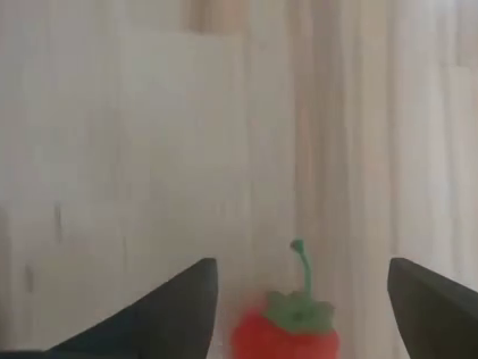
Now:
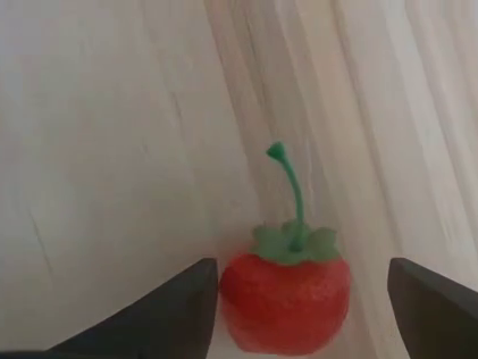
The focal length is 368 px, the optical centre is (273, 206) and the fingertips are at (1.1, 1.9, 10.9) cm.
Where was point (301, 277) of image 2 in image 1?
[300, 343]
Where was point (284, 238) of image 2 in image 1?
[290, 306]
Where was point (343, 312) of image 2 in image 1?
out of view
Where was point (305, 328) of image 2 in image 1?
out of view
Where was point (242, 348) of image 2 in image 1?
out of view
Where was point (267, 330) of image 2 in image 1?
out of view
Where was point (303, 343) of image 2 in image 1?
out of view
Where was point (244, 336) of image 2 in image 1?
out of view
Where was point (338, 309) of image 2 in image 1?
out of view
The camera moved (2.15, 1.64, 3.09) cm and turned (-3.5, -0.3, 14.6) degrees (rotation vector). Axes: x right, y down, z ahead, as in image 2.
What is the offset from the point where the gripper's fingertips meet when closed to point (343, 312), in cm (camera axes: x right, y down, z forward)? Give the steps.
In image 1: out of view, so can't triangulate
Depth ≈ 12.0 cm
Right of the camera = (x − centre x) × depth ÷ focal length = (343 − 273) × 12.0 ÷ 368 = 2.3 cm
Down from the camera = (y − centre y) × depth ÷ focal length = (312 − 206) × 12.0 ÷ 368 = 3.5 cm
From the fingertips = (right, down, depth) − fingertips = (2.3, 3.5, 12.0) − (1.1, 1.9, 10.9) = (1.2, 1.6, 1.1) cm
Between the fingers? no
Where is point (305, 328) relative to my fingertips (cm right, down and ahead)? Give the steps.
In image 1: out of view, so can't triangulate
Depth ≈ 11.1 cm
Right of the camera = (x − centre x) × depth ÷ focal length = (305 − 273) × 11.1 ÷ 368 = 1.0 cm
Down from the camera = (y − centre y) × depth ÷ focal length = (328 − 206) × 11.1 ÷ 368 = 3.7 cm
From the fingertips = (right, down, depth) − fingertips = (1.0, 3.7, 11.1) − (1.1, 1.9, 10.9) = (-0.1, 1.8, 0.2) cm
Between the fingers? no
